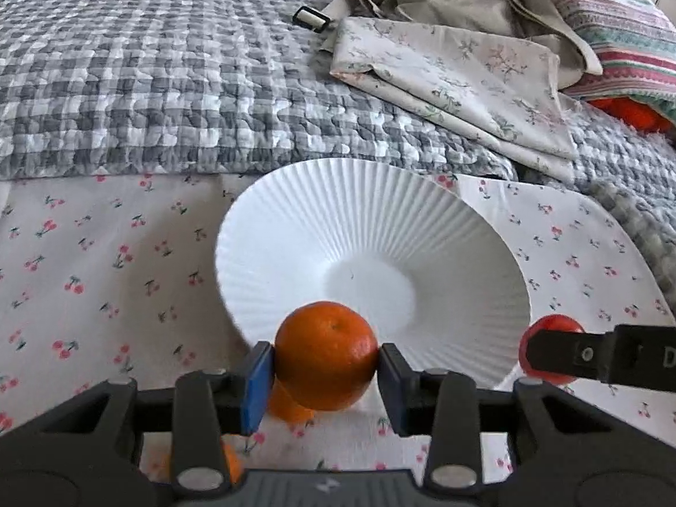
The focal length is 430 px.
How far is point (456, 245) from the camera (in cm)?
32.3
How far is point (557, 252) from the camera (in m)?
0.37
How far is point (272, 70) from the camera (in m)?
0.40
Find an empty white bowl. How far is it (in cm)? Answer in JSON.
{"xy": [333, 209], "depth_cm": 32.6}
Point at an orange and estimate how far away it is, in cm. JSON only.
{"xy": [327, 355], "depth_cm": 13.7}
